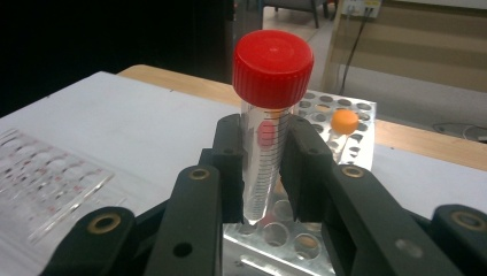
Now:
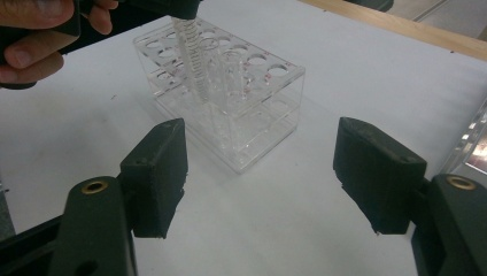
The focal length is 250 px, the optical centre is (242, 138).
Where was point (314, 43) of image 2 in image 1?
[159, 124]
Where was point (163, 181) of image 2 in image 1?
on the gripper
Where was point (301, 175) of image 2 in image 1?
hidden
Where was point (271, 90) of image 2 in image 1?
[77, 201]
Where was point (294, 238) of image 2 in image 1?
out of view
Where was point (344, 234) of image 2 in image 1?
out of view
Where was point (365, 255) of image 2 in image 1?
out of view
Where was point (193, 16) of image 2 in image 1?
moved
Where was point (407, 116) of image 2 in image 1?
hidden
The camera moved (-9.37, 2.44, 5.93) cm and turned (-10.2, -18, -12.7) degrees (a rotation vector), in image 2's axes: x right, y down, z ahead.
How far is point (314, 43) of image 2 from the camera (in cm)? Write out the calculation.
Match in image 1: (159, 124)
Lens distortion: small
Without the rotation = (159, 124) rotated by (10.2, 18, 12.7) degrees = (249, 71)
Parallax in x = 249 − 314 = -65 px
Pixels from centre = 249 − 242 = 7 px
Depth = (focal length × move right − pixels from centre × move ahead) / parallax = (250 × (-9.37) − 7 × 5.93) / (-65) = (-2342.5 − 41.51) / (-65) = -2384.01 / (-65) = 36.7 cm
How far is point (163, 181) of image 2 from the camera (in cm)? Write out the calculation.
Match in image 1: it moves with the camera, so can't triangulate
Depth ≈ 7.7 cm
